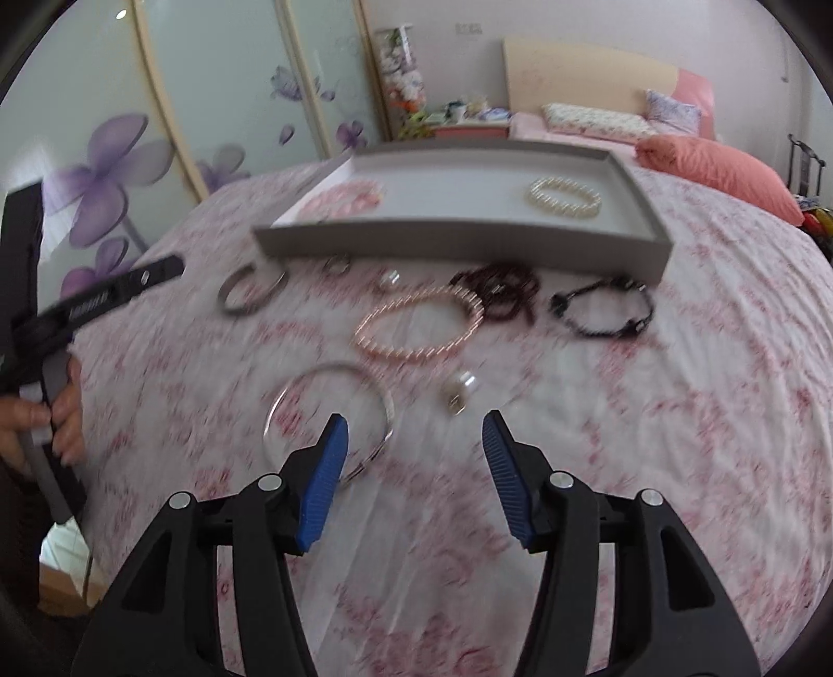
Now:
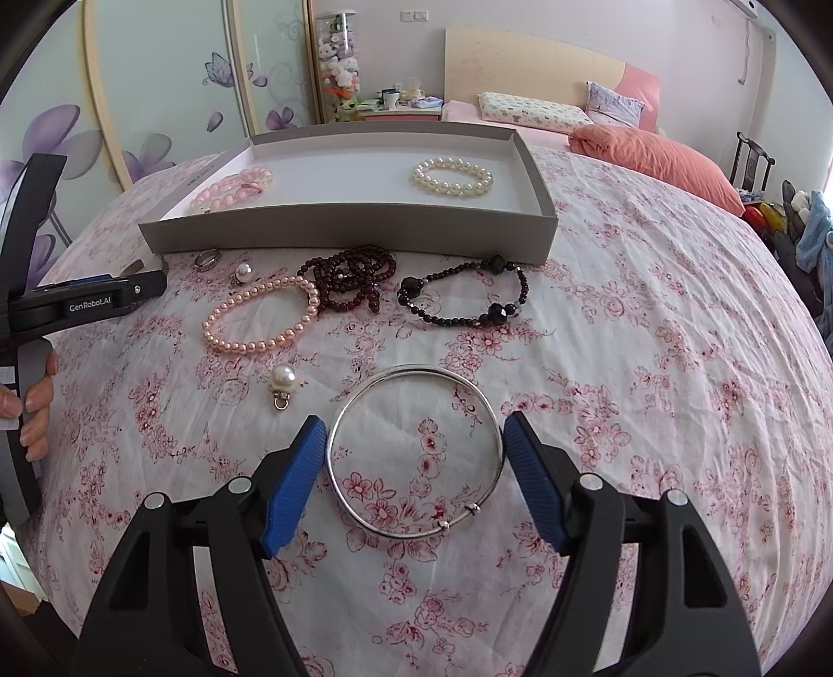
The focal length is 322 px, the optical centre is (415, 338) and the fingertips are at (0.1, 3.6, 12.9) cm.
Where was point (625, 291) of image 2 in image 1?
[721, 308]
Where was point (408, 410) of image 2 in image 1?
[574, 412]
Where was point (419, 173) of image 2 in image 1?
[535, 193]
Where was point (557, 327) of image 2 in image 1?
[677, 339]
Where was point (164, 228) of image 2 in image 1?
[282, 234]
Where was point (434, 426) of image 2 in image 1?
[596, 425]
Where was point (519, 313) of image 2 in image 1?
[648, 327]
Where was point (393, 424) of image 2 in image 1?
[563, 424]
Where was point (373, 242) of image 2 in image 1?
[511, 259]
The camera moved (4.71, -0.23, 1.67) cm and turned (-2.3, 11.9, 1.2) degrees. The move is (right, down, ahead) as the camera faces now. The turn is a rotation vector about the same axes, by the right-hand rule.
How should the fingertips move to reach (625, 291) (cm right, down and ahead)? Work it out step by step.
In image 1: (721, 308)
Lens distortion: too large to triangulate
Depth ~ 17.1 cm
Right of the camera ~ 13.3 cm
Down from the camera ~ -3.0 cm
Offset = (right, down, depth) - fingertips = (13.3, -3.0, 17.1) - (0.1, 3.6, 12.9) = (13.2, -6.6, 4.2) cm
Would closing now pinch that exact spot? no
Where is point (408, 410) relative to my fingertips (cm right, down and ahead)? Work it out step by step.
In image 1: (574, 412)
Lens distortion: too large to triangulate
Depth ~ 12.8 cm
Right of the camera = (x - centre x) * depth / focal length = (408 - 415) * 12.8 / 322 = -0.3 cm
Down from the camera = (y - centre y) * depth / focal length = (410 - 338) * 12.8 / 322 = 2.9 cm
Offset = (right, down, depth) - fingertips = (-0.3, 2.9, 12.8) - (0.1, 3.6, 12.9) = (-0.4, -0.7, -0.1) cm
Would closing now pinch that exact spot? yes
